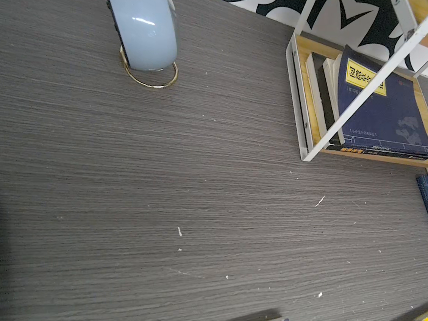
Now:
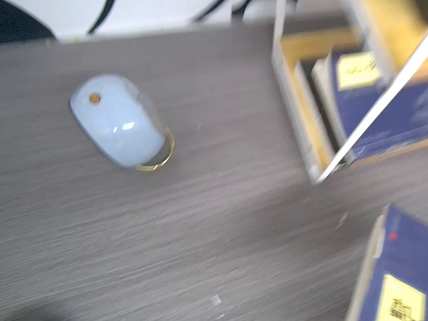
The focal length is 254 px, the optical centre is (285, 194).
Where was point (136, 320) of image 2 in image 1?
[78, 222]
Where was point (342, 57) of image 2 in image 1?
[349, 60]
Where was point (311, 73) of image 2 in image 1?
[322, 65]
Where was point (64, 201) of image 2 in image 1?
[38, 77]
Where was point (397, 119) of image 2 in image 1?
[382, 127]
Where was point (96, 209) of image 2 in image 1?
[73, 98]
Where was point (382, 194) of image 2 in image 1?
[357, 193]
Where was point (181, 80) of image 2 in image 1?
[200, 32]
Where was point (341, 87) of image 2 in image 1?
[344, 81]
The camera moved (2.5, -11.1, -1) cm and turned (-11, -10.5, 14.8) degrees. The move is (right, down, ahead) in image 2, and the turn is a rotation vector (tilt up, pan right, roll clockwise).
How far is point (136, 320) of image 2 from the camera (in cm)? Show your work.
Match in image 1: (78, 222)
Lens distortion: small, but non-square pixels can throw off triangulation
Depth ≈ 27.9 cm
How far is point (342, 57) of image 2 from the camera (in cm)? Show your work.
Match in image 1: (349, 60)
Lens distortion: small, but non-square pixels can throw off triangulation
Depth ≈ 30.9 cm
